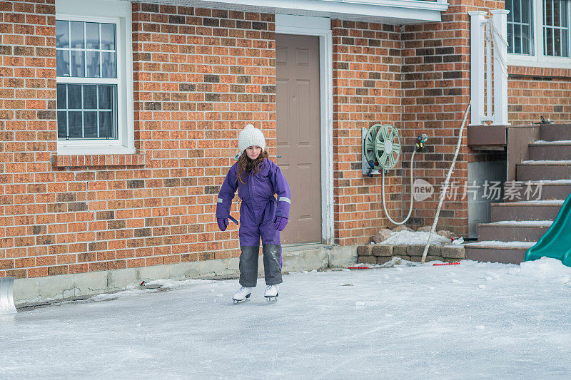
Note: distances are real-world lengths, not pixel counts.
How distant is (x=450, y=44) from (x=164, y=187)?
449cm

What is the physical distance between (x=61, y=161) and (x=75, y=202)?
1.54 feet

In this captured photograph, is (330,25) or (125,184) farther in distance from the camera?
(330,25)

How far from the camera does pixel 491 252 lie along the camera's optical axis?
10773 millimetres

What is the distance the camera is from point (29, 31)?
8.93 m

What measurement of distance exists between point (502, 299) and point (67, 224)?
4409mm

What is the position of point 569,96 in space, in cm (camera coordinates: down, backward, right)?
(-143, -1369, 434)

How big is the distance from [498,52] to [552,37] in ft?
7.29

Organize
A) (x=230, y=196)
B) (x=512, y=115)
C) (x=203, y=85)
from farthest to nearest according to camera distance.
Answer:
1. (x=512, y=115)
2. (x=203, y=85)
3. (x=230, y=196)

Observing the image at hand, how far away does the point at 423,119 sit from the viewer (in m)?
12.2

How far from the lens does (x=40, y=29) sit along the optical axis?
8.99 meters

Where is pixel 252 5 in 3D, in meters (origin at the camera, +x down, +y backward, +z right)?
(-2.05, -9.98, -0.37)

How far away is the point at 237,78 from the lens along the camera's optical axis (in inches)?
417

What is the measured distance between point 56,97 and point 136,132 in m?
0.99

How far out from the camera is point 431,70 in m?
12.2

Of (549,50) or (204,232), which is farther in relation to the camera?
(549,50)

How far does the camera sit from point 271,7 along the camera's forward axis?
10.2 metres

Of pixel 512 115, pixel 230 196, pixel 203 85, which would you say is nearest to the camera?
pixel 230 196

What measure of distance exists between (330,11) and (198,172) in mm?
2514

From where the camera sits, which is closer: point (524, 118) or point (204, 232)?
point (204, 232)

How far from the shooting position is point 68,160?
9117 millimetres

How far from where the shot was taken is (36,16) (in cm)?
896

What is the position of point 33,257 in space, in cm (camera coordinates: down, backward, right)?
(68, -897, -252)
